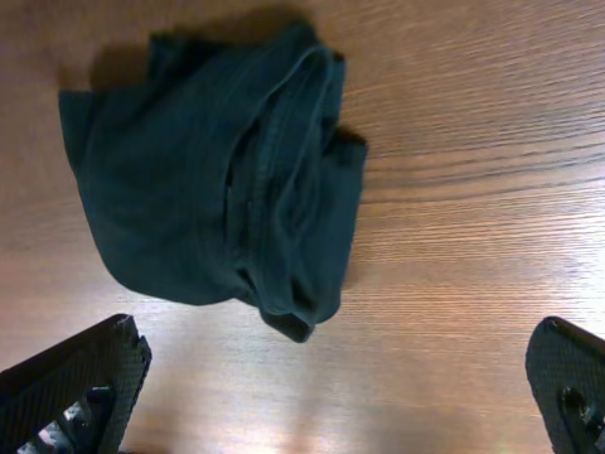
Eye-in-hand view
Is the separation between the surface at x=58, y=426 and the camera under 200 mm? yes
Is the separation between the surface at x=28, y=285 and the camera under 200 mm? no
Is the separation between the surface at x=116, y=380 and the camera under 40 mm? no
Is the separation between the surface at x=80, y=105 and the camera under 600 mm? yes
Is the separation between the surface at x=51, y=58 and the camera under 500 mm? yes
